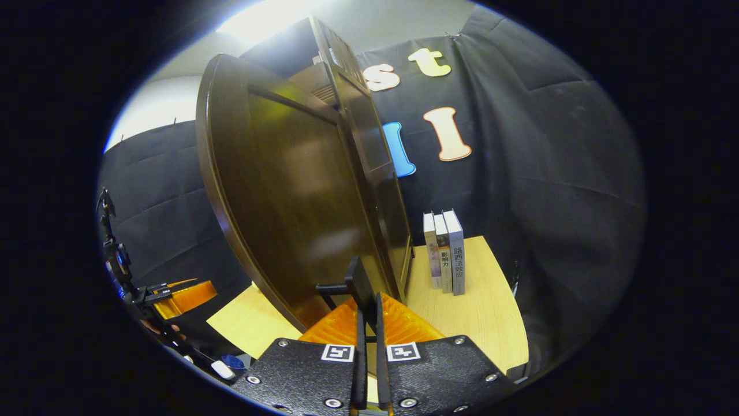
Can you tell how far the spot at [318, 283] is from the camera? Roughly is fine. Reply in plain English. The spot at [318, 283] sits about 15 centimeters away.
Depth-wise, the spot at [508, 172] or the spot at [265, 249]: which comes first? Reply in plain English. The spot at [265, 249], by the look of it.
What's the z-distance of the spot at [429, 83] from the camera? Roughly is fine. Reply in plain English. It's roughly 68 centimeters from the lens.
Which of these is closer to the viewer: the spot at [410, 303] or the spot at [397, 101]? Reply in plain English. The spot at [410, 303] is in front.
I'd like the distance from the camera to the spot at [445, 275]. Roughly is fine. Reply in plain English. Roughly 44 centimeters.
Tell me how far it is between the spot at [410, 303] and the spot at [318, 283]. Roughly is fine. Reply in plain English. Around 42 centimeters, point to point.
